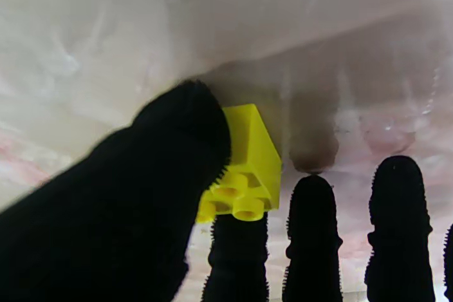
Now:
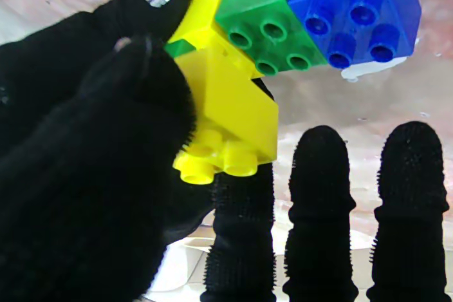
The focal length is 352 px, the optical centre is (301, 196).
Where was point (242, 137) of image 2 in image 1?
moved
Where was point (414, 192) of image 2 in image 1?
moved
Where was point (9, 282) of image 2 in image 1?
on the gripper
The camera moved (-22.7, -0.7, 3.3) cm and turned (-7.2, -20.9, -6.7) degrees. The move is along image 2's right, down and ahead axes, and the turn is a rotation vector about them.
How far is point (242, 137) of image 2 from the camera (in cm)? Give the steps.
Match in image 1: it moved, so can't triangulate
Depth by eye ≈ 9.5 cm
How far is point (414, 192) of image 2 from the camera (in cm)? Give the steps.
Match in image 1: it moved, so can't triangulate
Depth by eye ≈ 11.0 cm
